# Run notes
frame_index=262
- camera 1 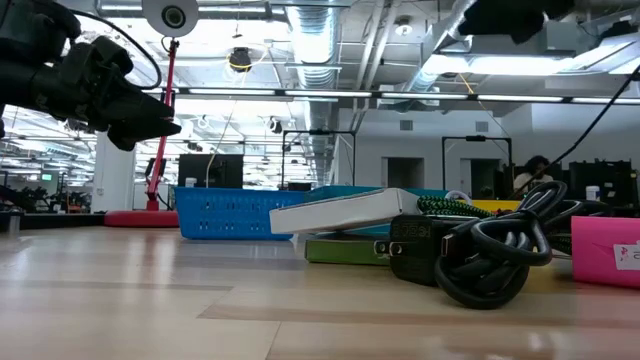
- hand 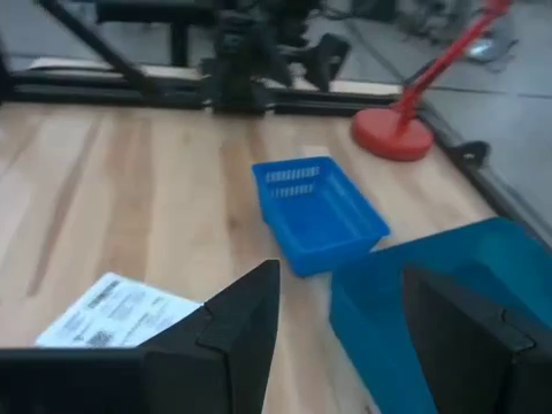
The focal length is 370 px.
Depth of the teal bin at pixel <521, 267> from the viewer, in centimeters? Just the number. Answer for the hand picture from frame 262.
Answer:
41.5
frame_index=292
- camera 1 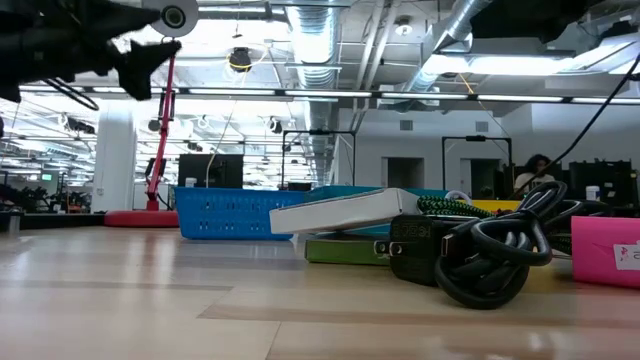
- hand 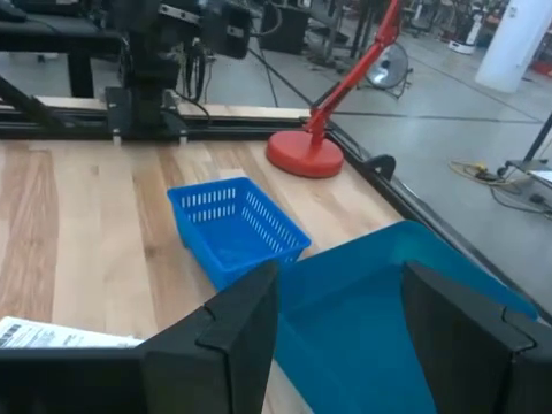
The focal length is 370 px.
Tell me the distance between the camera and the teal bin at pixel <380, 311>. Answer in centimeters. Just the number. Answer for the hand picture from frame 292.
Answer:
43.2
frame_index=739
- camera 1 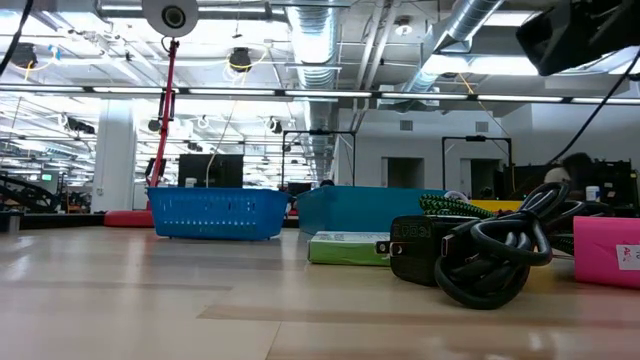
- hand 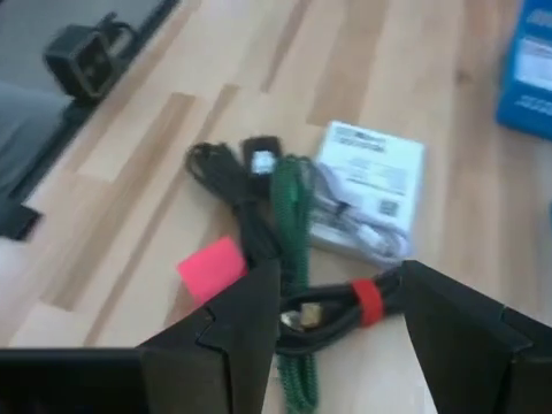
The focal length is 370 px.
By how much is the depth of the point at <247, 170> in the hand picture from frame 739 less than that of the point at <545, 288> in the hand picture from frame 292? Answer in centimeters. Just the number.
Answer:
163.1
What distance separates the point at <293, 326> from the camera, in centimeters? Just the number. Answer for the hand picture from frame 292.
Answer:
39.5
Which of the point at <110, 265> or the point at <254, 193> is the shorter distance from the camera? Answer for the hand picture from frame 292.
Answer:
point at <110, 265>
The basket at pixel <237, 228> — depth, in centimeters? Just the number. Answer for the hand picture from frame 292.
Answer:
51.2
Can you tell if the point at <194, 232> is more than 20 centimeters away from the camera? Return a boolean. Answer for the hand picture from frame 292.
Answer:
True
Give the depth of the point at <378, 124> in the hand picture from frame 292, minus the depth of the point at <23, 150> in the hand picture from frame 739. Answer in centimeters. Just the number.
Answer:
309.6
